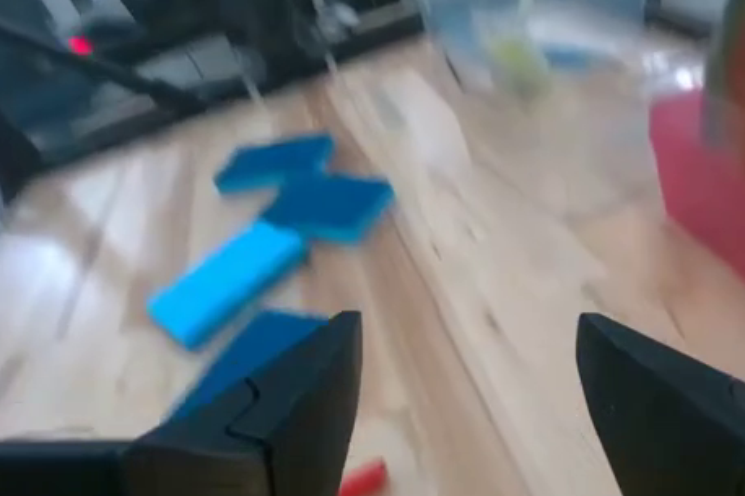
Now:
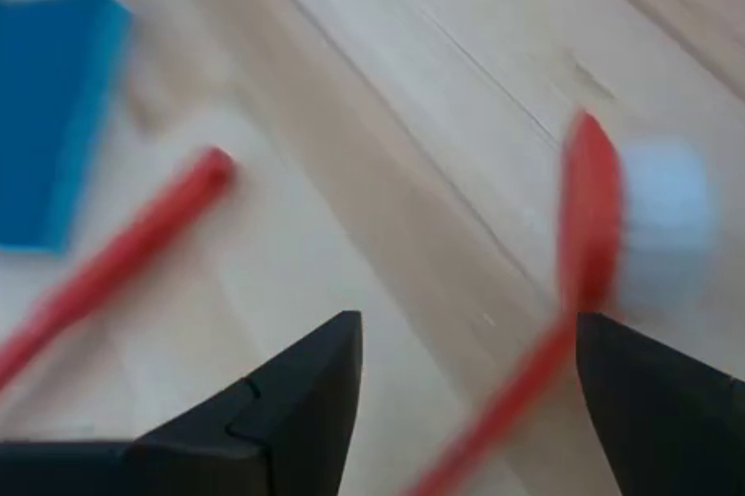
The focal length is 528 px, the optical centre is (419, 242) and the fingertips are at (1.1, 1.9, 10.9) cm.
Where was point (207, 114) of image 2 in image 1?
[382, 431]
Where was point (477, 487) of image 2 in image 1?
out of view
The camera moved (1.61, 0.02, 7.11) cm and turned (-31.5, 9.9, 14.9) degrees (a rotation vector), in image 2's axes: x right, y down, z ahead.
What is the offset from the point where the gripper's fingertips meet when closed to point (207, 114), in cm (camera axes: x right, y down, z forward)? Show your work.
In image 1: (382, 431)
Lens distortion: small
With the camera's turn undone = (382, 431) rotated by (31.5, -9.9, -14.9) degrees = (302, 150)
Disparity in x = 302 - 207 = 95 px
Pixels from centre = 302 - 419 = -117 px
Depth = (focal length × move right - pixels from centre × move ahead) / disparity = (528 × 1.61 - (-117) × 7.11) / 95 = (850.08 - (-831.87)) / 95 = 1681.95 / 95 = 17.7 cm
Right of the camera = (x - centre x) × depth / focal length = (207 - 419) × 17.7 / 528 = -7.1 cm
Down from the camera = (y - centre y) × depth / focal length = (114 - 242) × 17.7 / 528 = -4.3 cm
From the fingertips = (right, down, depth) - fingertips = (-7.1, -4.3, 17.7) - (1.1, 1.9, 10.9) = (-8.2, -6.2, 6.8) cm
Would closing now pinch that exact spot? no
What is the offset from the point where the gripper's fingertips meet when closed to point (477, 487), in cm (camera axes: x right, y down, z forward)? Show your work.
In image 1: out of view, so can't triangulate
Estimated depth ≈ 13.9 cm
Right of the camera = (x - centre x) × depth / focal length = (477 - 419) × 13.9 / 528 = 1.5 cm
Down from the camera = (y - centre y) × depth / focal length = (487 - 242) × 13.9 / 528 = 6.4 cm
From the fingertips = (right, down, depth) - fingertips = (1.5, 6.4, 13.9) - (1.1, 1.9, 10.9) = (0.4, 4.5, 3.0) cm
Would closing now pinch that exact spot? no
